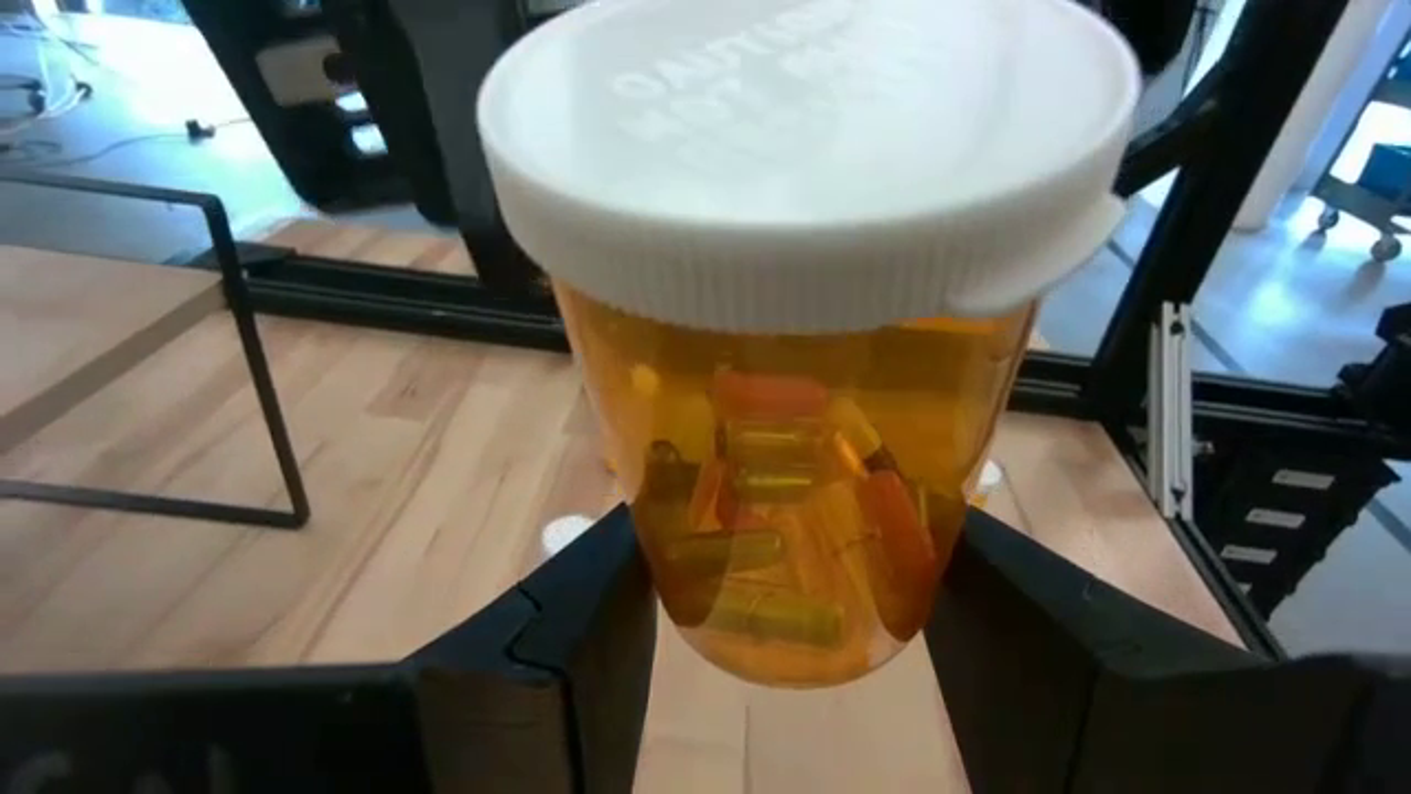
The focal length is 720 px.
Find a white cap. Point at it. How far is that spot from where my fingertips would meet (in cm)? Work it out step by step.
Where the fingertips would meet: at (778, 528), depth ~ 11.0 cm
White cap: at (785, 166), depth ~ 4.7 cm
Ahead = object depth - fingertip depth = 4.7 - 11.0 = -6.3 cm
Right of the fingertips ~ -0.5 cm
Down from the fingertips ~ -3.5 cm
Total distance = sqrt(ahead**2 + right**2 + down**2) = sqrt((-6.3)**2 + (-0.5)**2 + (-3.5)**2) = 7.2 cm
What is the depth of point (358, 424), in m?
0.462
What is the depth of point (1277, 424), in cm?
56.0
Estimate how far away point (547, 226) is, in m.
0.048
